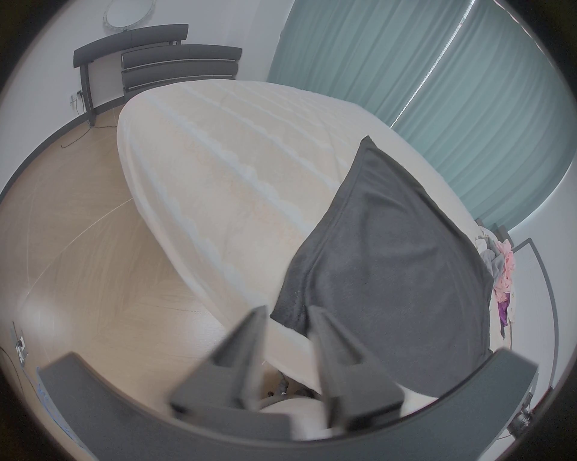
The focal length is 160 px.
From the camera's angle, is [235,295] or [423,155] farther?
[423,155]

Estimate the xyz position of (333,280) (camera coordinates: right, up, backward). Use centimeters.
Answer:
(3.5, -3.9, -11.3)

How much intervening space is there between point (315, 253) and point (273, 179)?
82mm

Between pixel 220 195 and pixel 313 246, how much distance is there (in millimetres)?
89

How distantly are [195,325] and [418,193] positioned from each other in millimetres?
675

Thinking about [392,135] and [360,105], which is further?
[360,105]

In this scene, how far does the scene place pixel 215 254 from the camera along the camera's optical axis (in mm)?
112

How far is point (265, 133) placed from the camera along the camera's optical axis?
0.192 meters

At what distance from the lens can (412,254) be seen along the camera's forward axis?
0.158 metres

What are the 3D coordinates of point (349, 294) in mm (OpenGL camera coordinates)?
(49, -51, -111)

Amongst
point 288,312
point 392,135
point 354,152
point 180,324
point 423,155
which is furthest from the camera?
point 423,155

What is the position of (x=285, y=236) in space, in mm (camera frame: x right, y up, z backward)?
(-1, -5, -124)

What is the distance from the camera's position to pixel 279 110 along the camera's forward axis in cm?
26.8

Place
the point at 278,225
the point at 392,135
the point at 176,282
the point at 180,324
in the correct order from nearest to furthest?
the point at 278,225 → the point at 180,324 → the point at 176,282 → the point at 392,135

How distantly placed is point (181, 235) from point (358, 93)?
1.857m

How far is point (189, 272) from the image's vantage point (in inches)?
6.62

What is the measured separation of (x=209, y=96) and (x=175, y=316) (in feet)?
1.848

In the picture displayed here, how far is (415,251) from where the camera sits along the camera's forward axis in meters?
0.163

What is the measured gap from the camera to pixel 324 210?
0.497 feet

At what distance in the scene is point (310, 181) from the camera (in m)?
0.168

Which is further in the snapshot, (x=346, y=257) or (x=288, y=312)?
(x=346, y=257)

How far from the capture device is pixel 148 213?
0.183 metres

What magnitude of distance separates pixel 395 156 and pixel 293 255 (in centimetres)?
49.1
